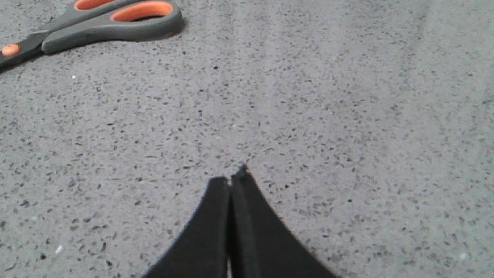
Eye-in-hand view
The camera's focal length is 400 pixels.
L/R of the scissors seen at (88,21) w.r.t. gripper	Left.
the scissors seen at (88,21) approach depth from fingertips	175 mm.
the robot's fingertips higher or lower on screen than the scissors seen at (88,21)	Lower.
